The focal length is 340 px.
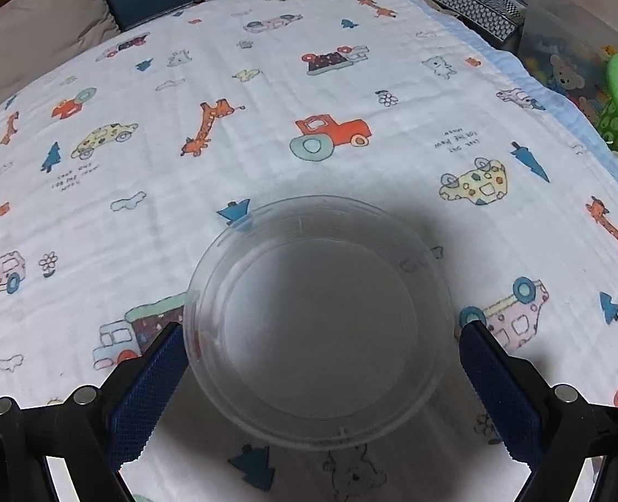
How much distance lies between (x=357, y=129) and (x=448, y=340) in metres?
0.120

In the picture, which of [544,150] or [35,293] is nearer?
[35,293]

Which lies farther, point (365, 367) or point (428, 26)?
point (428, 26)

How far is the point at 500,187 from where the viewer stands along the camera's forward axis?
157mm

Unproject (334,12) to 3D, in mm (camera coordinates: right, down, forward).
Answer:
(22, -222, 259)

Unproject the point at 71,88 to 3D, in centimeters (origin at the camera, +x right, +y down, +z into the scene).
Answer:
(-21.6, -14.0, 22.2)

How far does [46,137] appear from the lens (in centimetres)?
19.2

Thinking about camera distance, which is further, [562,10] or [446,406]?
[562,10]

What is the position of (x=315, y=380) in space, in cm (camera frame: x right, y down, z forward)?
(0.2, 4.8, 11.8)

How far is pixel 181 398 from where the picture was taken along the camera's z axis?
0.376ft

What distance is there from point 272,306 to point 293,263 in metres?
0.020

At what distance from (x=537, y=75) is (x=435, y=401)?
843 mm

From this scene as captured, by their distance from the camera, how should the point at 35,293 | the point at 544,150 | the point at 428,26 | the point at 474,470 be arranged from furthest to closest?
1. the point at 428,26
2. the point at 544,150
3. the point at 35,293
4. the point at 474,470

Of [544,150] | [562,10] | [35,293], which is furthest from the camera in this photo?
[562,10]

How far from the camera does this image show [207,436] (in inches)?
4.25

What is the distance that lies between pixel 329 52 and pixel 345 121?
0.275ft

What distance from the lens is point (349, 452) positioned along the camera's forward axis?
0.105 m

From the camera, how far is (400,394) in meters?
0.115

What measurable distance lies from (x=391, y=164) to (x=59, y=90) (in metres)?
0.301

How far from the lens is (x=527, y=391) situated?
68 mm

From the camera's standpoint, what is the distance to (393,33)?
237 mm

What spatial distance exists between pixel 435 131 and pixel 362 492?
0.601ft

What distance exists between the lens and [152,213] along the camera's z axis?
6.08 inches
